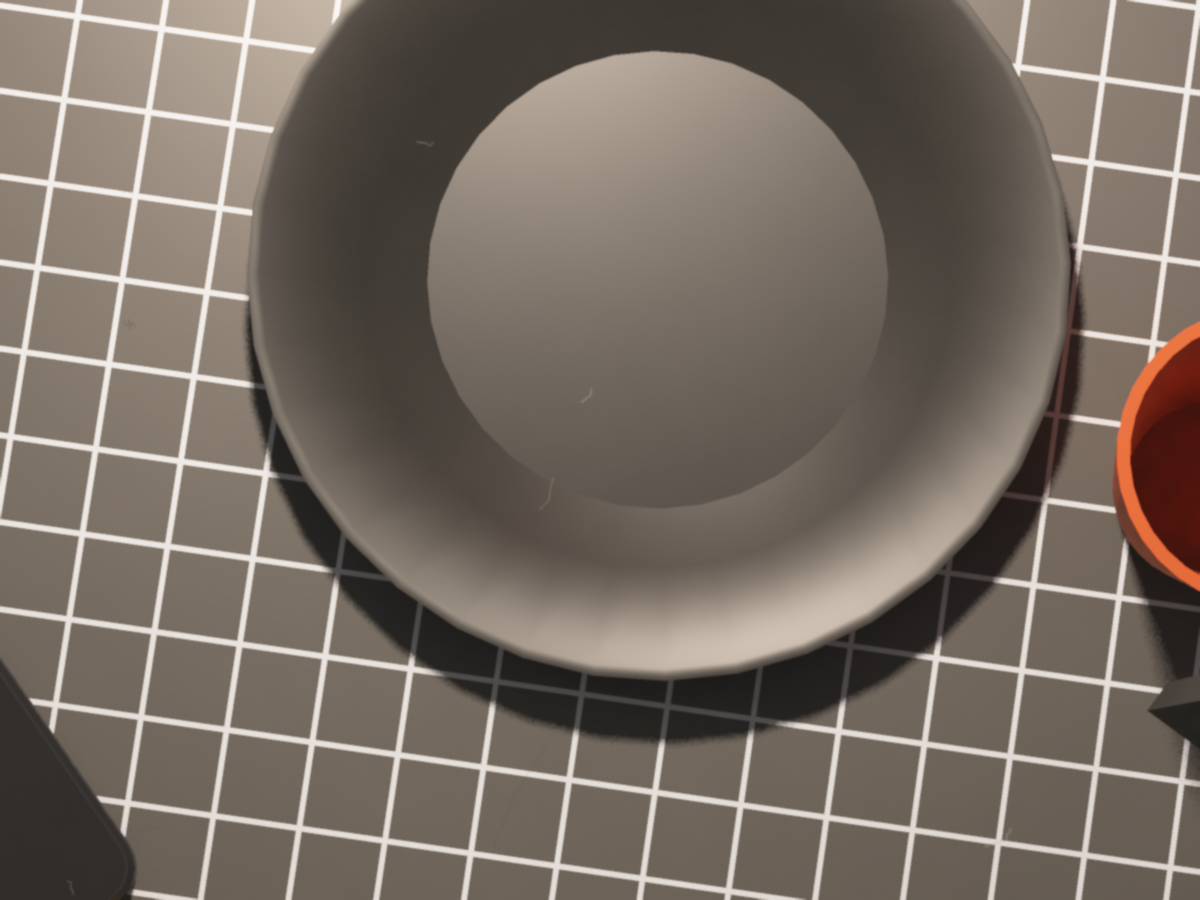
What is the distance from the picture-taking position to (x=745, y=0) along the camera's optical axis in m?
1.03

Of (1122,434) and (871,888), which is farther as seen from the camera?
(871,888)

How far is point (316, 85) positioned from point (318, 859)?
0.627ft

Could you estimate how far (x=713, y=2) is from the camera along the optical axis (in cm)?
103.4

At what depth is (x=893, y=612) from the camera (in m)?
1.03

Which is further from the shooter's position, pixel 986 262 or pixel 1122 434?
pixel 986 262

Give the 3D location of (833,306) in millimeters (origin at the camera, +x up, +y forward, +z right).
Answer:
(36, 1032, 58)

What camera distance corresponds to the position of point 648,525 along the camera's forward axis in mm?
1025

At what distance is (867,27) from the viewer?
1028mm

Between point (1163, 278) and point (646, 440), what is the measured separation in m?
0.14

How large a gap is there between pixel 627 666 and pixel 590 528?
40 millimetres

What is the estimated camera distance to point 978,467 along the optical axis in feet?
3.32

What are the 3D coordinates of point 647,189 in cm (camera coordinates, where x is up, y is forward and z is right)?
(6.5, 103.5, 1.2)

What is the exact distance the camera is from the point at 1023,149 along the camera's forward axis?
1.02 meters

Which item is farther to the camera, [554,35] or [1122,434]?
[554,35]

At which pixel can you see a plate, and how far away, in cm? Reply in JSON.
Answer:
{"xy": [658, 312], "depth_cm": 103.2}

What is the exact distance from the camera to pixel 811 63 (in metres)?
1.03

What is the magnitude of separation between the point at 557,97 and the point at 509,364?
0.224 ft
